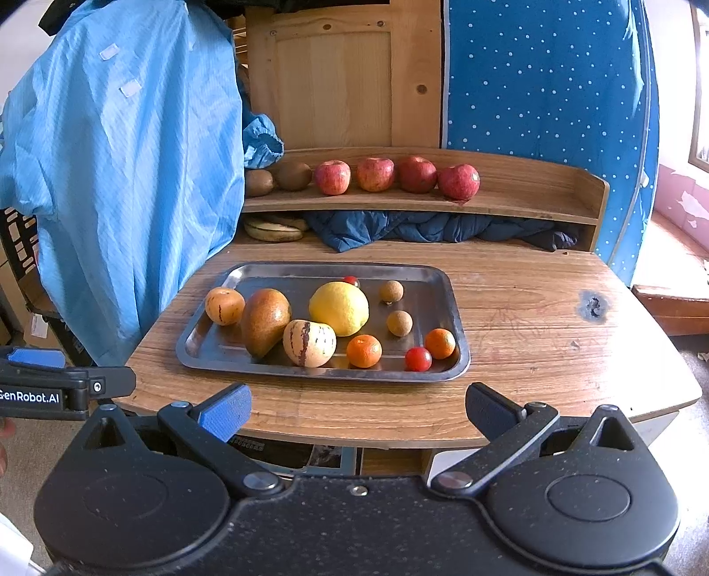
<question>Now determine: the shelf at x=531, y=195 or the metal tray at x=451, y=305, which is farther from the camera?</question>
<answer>The shelf is the farther one.</answer>
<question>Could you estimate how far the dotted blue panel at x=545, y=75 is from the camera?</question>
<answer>Close to 41.4 cm.</answer>
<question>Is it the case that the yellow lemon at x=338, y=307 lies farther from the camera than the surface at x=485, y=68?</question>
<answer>No</answer>
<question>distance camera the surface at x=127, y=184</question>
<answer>That's 31.2 cm.</answer>
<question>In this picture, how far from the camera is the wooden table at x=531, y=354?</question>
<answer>31.6 cm or so.</answer>
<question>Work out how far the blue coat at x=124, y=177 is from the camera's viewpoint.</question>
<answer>The camera is 30.4 cm from the blue coat at x=124, y=177.</answer>
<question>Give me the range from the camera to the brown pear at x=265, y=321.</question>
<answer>About 31.2 cm from the camera.</answer>
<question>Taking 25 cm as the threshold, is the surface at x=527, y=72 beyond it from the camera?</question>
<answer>Yes</answer>
